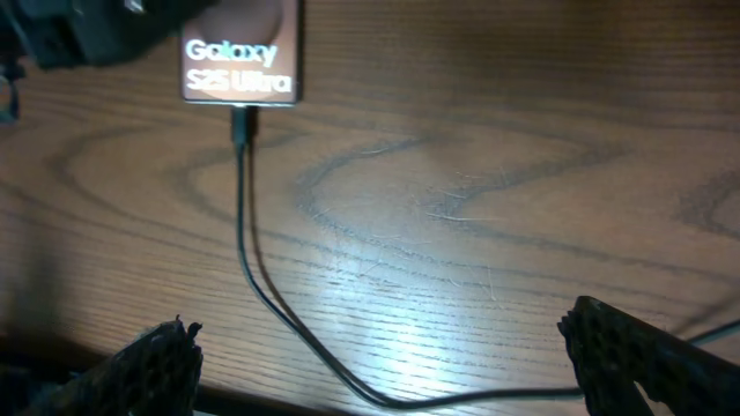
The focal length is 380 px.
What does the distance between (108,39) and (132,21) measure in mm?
13

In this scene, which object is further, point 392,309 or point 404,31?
point 392,309

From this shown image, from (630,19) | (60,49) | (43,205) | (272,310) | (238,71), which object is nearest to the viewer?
(60,49)

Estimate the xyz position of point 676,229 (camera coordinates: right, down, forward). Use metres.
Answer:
(0.177, 0.013, 0.212)

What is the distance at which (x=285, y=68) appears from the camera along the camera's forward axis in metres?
0.243

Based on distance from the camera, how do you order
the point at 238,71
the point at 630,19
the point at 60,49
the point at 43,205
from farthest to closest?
the point at 43,205
the point at 238,71
the point at 630,19
the point at 60,49

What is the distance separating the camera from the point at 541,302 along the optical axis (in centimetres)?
23.2

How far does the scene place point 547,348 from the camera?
0.771 feet

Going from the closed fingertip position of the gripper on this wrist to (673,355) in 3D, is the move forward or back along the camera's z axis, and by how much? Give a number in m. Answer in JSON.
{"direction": "back", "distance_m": 0.031}

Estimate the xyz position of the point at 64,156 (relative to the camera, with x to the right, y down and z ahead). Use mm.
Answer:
(-241, -40, 296)

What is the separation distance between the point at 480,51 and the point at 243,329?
25.3 cm

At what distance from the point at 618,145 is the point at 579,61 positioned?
0.172 ft

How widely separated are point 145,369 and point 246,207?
0.652ft

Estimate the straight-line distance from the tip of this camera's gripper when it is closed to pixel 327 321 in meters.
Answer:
0.179

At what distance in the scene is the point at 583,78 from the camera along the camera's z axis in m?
0.214

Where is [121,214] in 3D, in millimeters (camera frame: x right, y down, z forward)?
(-191, 6, 291)

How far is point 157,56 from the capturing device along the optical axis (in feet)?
0.882

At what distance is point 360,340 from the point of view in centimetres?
26.2

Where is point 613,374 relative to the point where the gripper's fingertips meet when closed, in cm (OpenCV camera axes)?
(5.3, 0.1, -1.5)

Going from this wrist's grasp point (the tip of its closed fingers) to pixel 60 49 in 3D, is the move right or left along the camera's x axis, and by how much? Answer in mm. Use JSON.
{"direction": "left", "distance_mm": 125}

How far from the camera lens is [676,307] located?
21.6cm

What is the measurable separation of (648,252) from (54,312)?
1.471ft

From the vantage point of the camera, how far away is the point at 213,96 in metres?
0.252

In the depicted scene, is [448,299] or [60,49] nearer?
[60,49]

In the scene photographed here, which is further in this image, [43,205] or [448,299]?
[43,205]

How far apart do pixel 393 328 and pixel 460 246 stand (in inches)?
2.88

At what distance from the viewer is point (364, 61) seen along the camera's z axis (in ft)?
0.783
